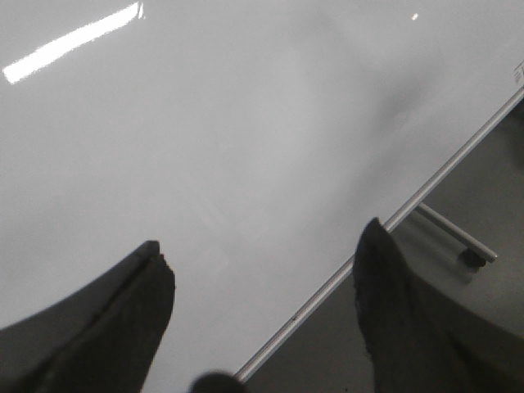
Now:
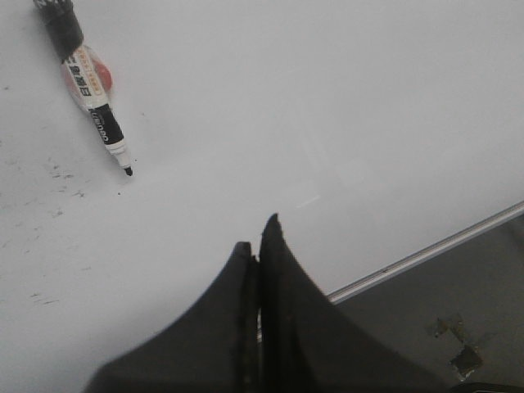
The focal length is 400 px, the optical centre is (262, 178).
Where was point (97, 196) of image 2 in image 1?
out of view
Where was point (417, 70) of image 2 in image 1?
[262, 131]
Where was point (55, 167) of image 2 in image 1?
out of view
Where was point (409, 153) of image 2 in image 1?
[279, 203]
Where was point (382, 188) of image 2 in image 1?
[266, 242]
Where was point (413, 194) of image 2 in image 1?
[295, 239]
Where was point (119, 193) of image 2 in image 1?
out of view
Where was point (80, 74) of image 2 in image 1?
out of view
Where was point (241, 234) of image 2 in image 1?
hidden
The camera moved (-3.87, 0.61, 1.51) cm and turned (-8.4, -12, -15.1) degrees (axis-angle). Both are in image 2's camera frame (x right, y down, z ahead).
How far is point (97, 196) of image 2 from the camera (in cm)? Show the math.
Match in image 1: out of view, so can't triangulate
Depth ~ 32.3 cm
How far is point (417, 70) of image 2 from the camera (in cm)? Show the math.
Match in image 1: (262, 131)
Lens distortion: small
Without the rotation = (262, 131) rotated by (8.4, 12, 15.1) degrees = (369, 82)
Parallax in x = 369 - 417 = -48 px
Pixels from centre = 369 - 262 = 107 px
Depth = (focal length * move right - pixels from centre * move ahead) / parallax = (400 * (-3.87) - 107 * 1.51) / (-48) = (-1548 - 161.57) / (-48) = -1709.57 / (-48) = 35.6 cm
